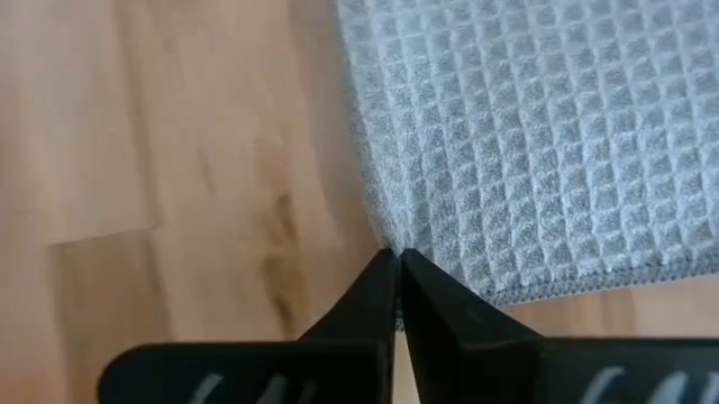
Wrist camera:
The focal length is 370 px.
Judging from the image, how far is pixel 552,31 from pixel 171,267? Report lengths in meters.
0.14 m
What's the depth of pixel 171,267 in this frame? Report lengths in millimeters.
114 mm
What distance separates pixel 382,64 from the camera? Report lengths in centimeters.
11 cm
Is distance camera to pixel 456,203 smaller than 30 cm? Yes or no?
Yes
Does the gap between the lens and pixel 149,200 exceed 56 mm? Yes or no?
Yes
